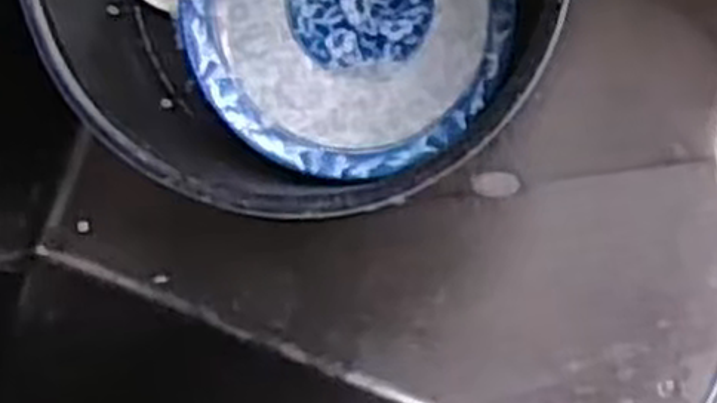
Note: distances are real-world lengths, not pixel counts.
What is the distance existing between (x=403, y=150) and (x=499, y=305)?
0.10 m

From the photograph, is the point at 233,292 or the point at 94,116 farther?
the point at 233,292

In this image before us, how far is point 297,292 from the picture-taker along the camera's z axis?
624 millimetres

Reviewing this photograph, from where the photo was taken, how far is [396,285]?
1.997 ft

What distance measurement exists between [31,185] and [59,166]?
0.02m

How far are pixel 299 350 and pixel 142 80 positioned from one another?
0.16 m

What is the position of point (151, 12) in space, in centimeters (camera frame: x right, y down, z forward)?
(-10.4, -9.5, 59.7)

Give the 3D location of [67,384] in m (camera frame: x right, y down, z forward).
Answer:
(-0.157, 0.099, 0.649)

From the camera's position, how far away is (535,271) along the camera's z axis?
59.1 cm

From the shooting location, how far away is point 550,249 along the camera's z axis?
0.59 metres

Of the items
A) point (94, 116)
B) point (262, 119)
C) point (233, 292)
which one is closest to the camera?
point (94, 116)

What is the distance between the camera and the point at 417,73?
566 mm

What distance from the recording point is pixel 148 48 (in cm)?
59.3

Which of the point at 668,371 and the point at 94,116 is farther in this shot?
the point at 668,371

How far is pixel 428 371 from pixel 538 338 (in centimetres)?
5.8

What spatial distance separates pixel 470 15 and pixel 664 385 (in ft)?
0.68

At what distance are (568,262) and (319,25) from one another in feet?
0.57

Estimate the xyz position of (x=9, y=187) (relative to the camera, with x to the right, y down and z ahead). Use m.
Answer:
(-0.176, -0.007, 0.608)

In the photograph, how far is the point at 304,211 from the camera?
19.32 inches

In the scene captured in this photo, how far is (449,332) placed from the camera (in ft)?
1.96

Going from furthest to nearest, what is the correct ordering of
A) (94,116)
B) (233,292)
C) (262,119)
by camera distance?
(233,292), (262,119), (94,116)

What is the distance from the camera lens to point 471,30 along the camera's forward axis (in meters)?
0.55
